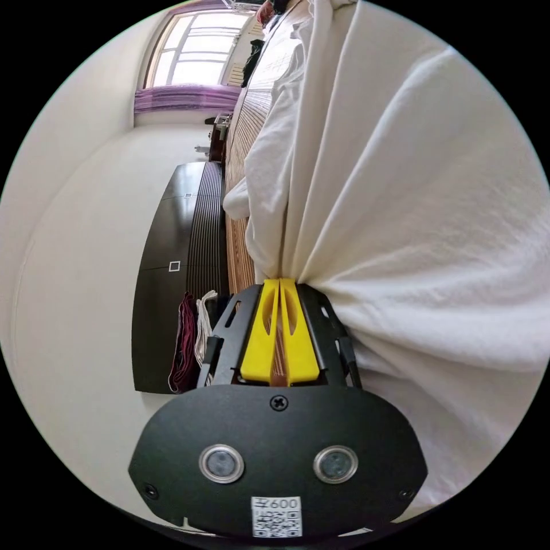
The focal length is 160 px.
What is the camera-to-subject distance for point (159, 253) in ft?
3.770

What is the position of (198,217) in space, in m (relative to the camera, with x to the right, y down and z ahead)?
(-0.783, -0.626, 1.411)

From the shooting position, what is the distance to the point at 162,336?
2.974 feet

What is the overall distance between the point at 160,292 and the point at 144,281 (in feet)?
0.636

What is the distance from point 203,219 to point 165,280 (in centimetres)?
70.8

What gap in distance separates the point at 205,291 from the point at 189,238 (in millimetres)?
531

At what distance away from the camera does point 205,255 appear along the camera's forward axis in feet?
4.185

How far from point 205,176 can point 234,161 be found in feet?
4.790

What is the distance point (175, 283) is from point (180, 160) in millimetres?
2195

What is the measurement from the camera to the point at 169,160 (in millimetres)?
1789

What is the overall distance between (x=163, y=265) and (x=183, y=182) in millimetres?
1191

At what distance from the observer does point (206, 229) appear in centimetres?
138.1

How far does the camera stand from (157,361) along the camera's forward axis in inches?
32.35

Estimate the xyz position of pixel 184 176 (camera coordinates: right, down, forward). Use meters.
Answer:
(-1.204, -1.337, 1.615)

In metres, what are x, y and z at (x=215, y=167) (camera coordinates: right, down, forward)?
(-0.891, -1.613, 1.858)

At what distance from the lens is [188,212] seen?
4.608 ft

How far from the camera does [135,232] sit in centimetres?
124.8

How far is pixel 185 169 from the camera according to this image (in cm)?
168.7
